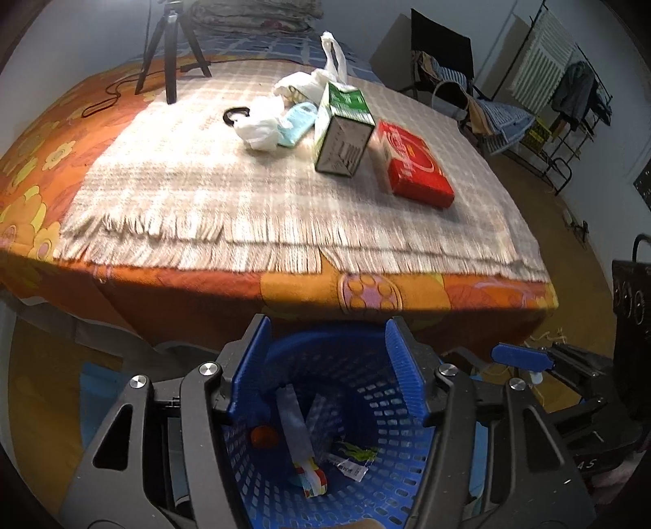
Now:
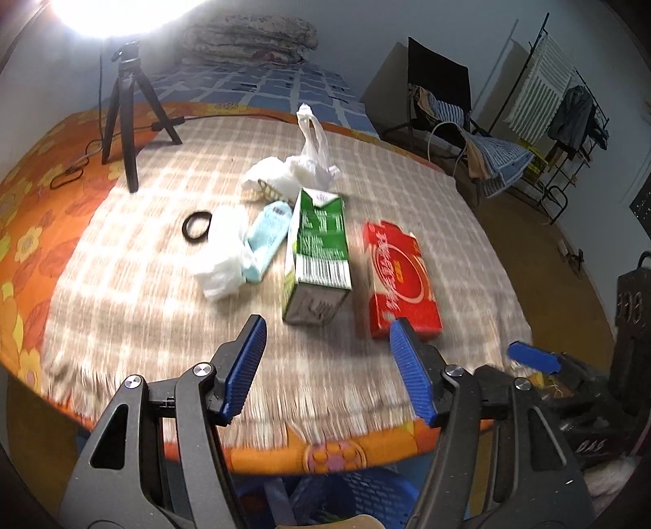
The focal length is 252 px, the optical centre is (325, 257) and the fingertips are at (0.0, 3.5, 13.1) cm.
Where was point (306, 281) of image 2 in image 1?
[340, 115]
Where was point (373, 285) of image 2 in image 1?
[390, 155]
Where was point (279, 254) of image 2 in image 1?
[308, 134]
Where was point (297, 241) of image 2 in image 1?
[329, 104]
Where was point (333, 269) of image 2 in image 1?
[359, 116]
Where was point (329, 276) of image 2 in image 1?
[357, 117]
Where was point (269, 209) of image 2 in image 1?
[298, 107]
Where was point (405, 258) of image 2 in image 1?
[416, 146]
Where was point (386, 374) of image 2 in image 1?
[410, 226]
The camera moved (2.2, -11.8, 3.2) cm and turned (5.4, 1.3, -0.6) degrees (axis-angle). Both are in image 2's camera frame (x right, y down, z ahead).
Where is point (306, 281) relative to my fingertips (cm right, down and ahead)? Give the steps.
Same point in image 1: (340, 115)
Lens distortion: too large to triangulate
Estimated depth ≈ 16.9 cm
Right of the camera = (x - centre x) * depth / focal length = (306 - 325) * 16.9 / 252 = -1.3 cm
Down from the camera = (y - centre y) * depth / focal length = (281 - 257) * 16.9 / 252 = 1.6 cm
From the fingertips = (right, down, depth) - fingertips = (-1.3, 1.6, 16.9) - (0.0, 3.5, 13.1) = (-1.3, -1.9, 3.8) cm
Between the fingers? no
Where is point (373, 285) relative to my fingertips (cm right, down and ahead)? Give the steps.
Same point in image 1: (390, 155)
Lens distortion: too large to triangulate
Estimated depth ≈ 24.2 cm
Right of the camera = (x - centre x) * depth / focal length = (373 - 325) * 24.2 / 252 = 4.6 cm
Down from the camera = (y - centre y) * depth / focal length = (285 - 257) * 24.2 / 252 = 2.7 cm
From the fingertips = (right, down, depth) - fingertips = (4.6, 2.7, 24.2) - (0.0, 3.5, 13.1) = (4.6, -0.8, 11.1) cm
Between the fingers? no
